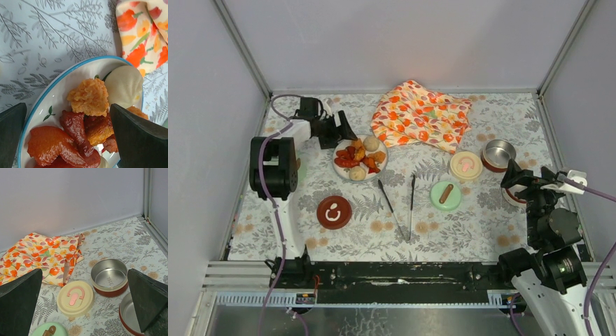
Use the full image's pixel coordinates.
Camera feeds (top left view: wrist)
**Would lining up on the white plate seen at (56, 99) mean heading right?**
nope

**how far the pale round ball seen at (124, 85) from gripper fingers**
About 6.3 centimetres from the pale round ball seen at (124, 85).

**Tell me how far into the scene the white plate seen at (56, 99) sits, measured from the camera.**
Approximately 15.3 centimetres.

